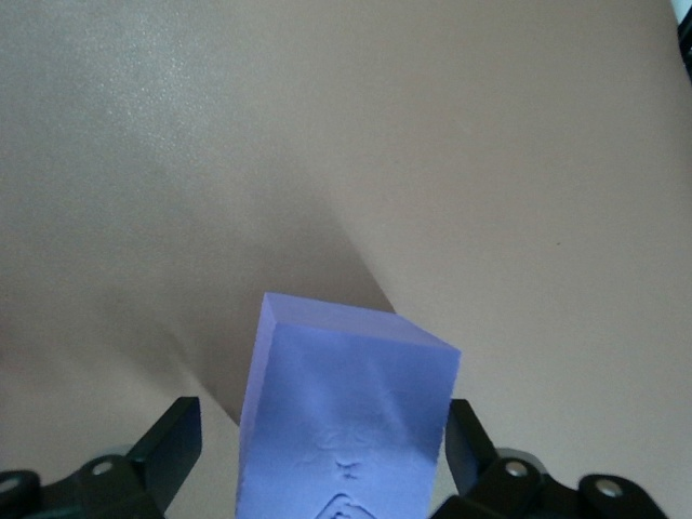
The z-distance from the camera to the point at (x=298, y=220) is 0.176 m.
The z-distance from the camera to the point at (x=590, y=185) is 0.207 m.
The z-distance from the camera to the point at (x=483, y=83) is 0.190 m.
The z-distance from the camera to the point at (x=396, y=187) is 0.184 m.
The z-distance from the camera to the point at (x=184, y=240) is 0.166 m.
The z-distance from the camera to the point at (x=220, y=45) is 0.163 m.
